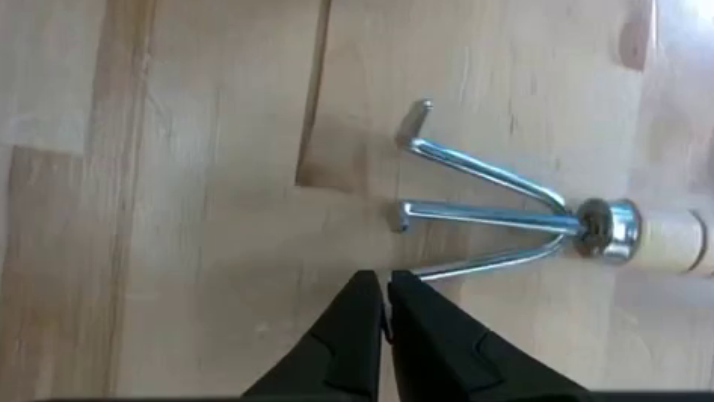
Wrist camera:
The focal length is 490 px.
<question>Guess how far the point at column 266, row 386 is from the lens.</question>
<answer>0.060 m</answer>
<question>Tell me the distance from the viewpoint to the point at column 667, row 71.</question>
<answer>0.133 m</answer>
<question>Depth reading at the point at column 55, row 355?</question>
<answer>0.098 m</answer>
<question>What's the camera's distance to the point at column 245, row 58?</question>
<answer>0.107 m</answer>
